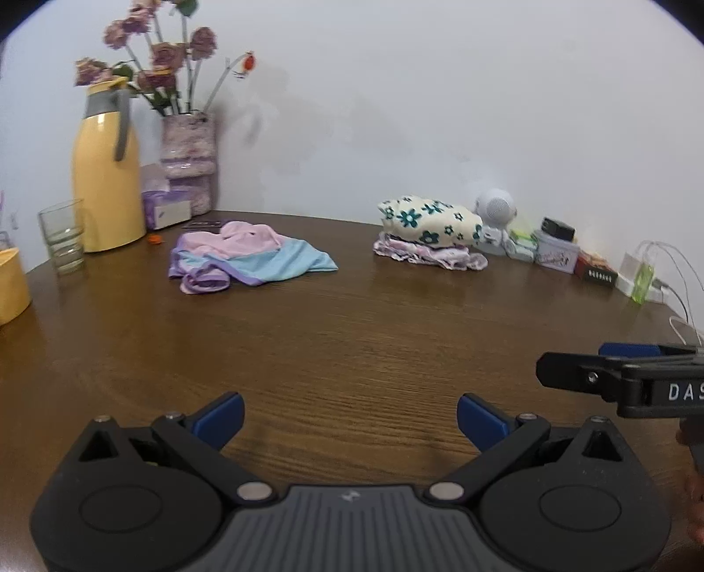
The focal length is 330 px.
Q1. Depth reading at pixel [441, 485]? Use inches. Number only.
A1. 2.4

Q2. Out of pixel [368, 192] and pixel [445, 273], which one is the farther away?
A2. pixel [368, 192]

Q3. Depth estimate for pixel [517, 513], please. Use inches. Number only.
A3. 1.9

